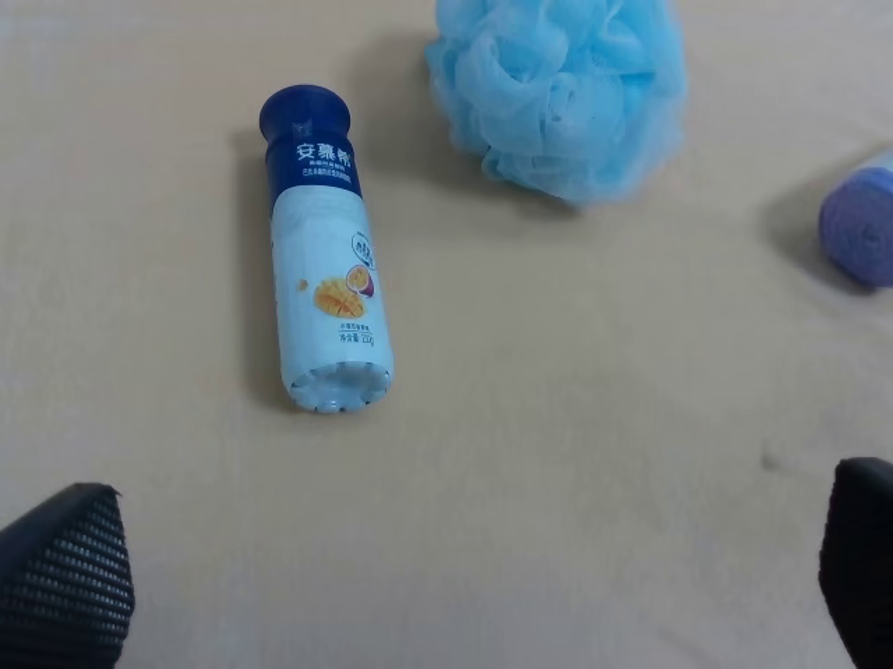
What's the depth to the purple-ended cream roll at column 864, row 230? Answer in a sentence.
The range from the camera to the purple-ended cream roll at column 864, row 230 is 43.1 cm.
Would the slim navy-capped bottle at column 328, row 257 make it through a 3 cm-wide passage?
no
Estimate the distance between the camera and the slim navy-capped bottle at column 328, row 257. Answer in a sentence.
The distance between the lens and the slim navy-capped bottle at column 328, row 257 is 38.7 cm.
